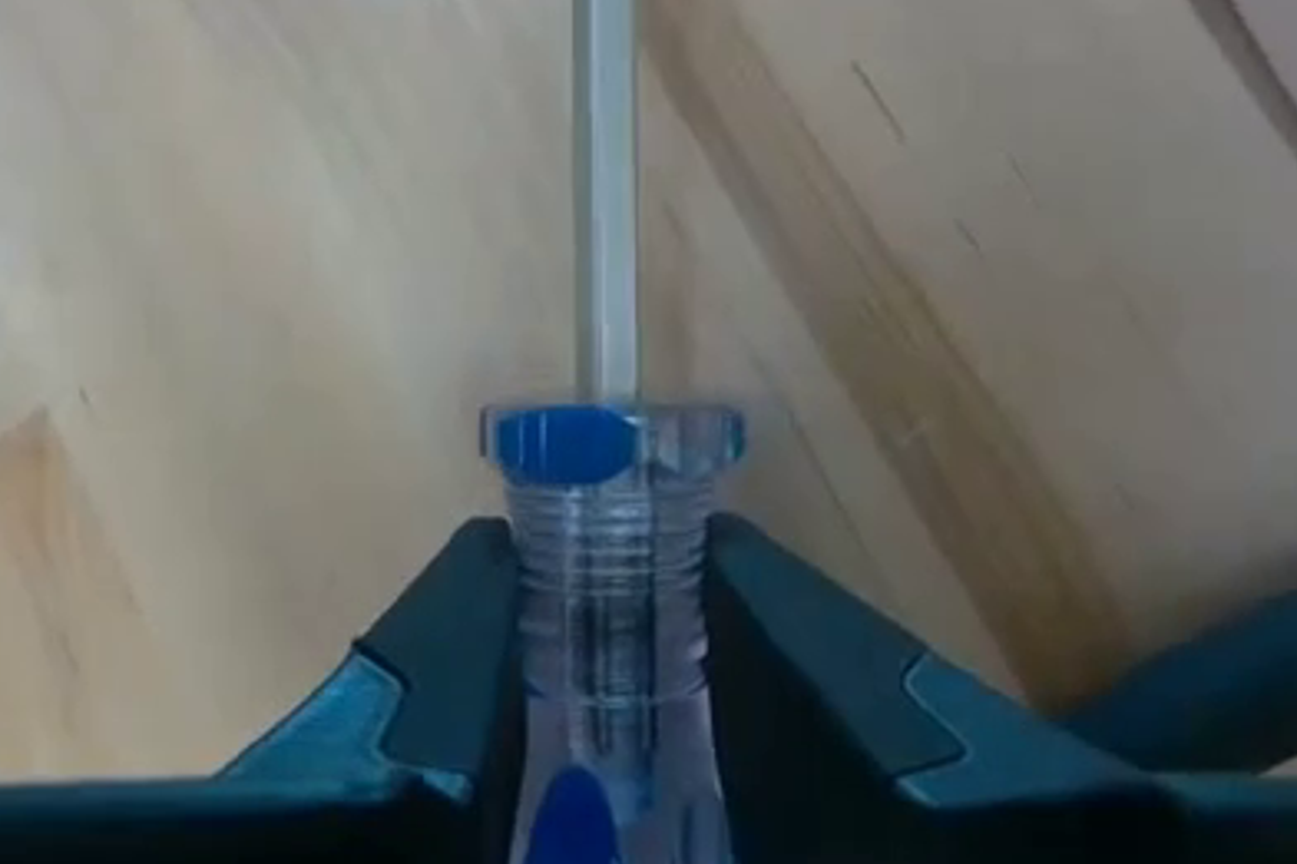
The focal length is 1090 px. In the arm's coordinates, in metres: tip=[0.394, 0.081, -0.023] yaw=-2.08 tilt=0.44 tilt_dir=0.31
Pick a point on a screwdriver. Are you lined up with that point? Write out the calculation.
Screwdriver: at (574, 590)
Going straight down, the gripper lands at: (655, 565)
Gap right in the image ≈ -0.002 m
Gap up in the image ≈ 0.002 m
Image right, in the arm's axes = (cos(yaw), sin(yaw)) = (cos(-2.08), sin(-2.08)) = (-0.487, -0.873)
Image up, in the arm's axes = (-sin(yaw), cos(yaw)) = (0.873, -0.487)
Move = gap right × image right + gap up × image up = -0.002 × (-0.487, -0.873) + 0.002 × (0.873, -0.487) = (0.003, 0.001) m
New position = tip + move = (0.394, 0.081) + (0.003, 0.001) = (0.397, 0.082) m
Distance to move = √(0.003² + 0.001²) = 0.003 m
Lined up (within 0.02 m)? 0.003 < 0.02, so yes
